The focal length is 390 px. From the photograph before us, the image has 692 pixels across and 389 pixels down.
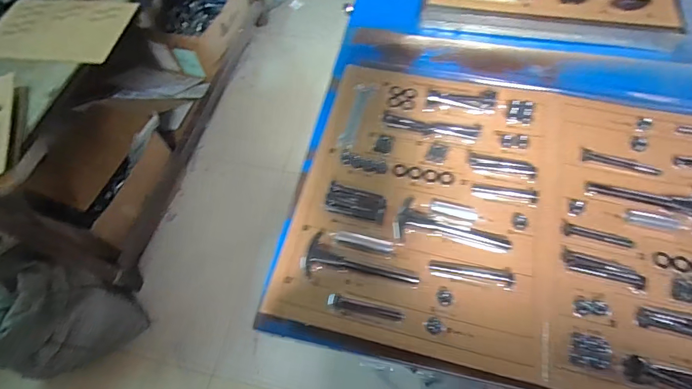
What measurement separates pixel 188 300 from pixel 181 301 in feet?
0.092

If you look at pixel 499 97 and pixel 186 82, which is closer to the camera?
pixel 499 97

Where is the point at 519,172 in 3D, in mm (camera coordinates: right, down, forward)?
(225, -28, 501)

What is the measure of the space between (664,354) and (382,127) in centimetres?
41.2

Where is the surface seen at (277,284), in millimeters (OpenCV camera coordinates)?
(-80, 106, 453)

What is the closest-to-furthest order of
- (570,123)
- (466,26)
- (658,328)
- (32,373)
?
(658,328), (570,123), (466,26), (32,373)

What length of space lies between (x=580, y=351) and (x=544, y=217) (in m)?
0.155

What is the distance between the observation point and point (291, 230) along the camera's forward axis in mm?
489

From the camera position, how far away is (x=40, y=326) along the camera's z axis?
46.28 inches

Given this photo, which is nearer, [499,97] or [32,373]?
[499,97]

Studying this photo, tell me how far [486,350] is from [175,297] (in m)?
1.361

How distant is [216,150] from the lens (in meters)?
1.764

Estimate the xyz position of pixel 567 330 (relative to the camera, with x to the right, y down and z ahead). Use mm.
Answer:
(235, 145, 410)

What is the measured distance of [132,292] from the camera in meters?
1.533

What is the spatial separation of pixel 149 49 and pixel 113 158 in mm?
994

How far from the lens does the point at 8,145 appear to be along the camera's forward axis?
36.04 inches

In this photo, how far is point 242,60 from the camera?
226.2cm

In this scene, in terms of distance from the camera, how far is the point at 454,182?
0.511 m

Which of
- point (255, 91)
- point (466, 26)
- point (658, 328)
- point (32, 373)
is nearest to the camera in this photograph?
point (658, 328)

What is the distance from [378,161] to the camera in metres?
0.532

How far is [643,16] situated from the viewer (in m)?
0.636

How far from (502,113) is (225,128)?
1.602 m

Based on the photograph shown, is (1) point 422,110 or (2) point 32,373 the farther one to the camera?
(2) point 32,373
